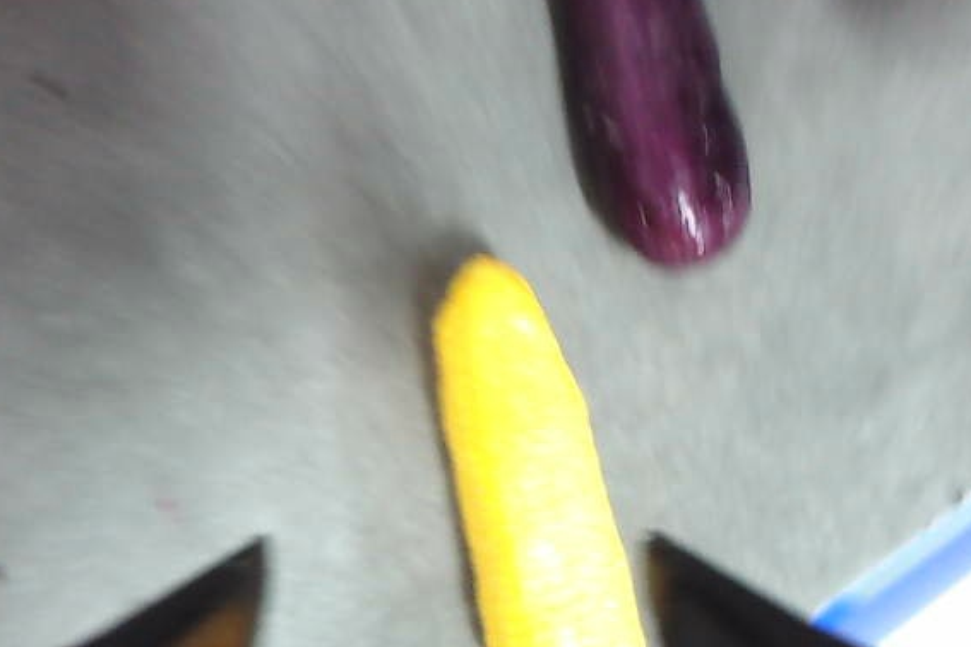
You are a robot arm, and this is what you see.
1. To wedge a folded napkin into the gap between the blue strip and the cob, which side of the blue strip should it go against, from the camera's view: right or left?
Left
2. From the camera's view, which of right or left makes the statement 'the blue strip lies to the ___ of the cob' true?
Right
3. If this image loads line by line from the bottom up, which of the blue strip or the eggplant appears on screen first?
The blue strip
